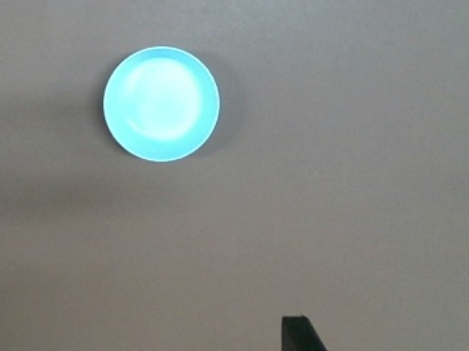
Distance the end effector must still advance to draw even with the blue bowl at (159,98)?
~41.2 centimeters

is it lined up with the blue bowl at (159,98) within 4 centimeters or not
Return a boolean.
false

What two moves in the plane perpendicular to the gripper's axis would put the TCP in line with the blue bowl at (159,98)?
right: 0.9 centimeters and up: 5.8 centimeters

